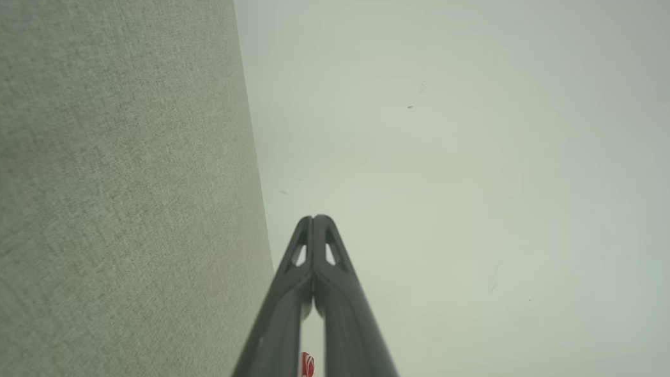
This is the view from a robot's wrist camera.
From this vantage point, how far off is the spot at pixel [310, 19] in inches?

Roughly 18.0 inches.

what is distance of the spot at pixel [368, 19] to the camera
[inches]

Roughly 18.1 inches.

Estimate the camera's range to the spot at pixel [390, 51]. [inches]

Roughly 18.7 inches.

Let me know the depth of the spot at pixel [320, 39]. [inches]

Roughly 18.3 inches.

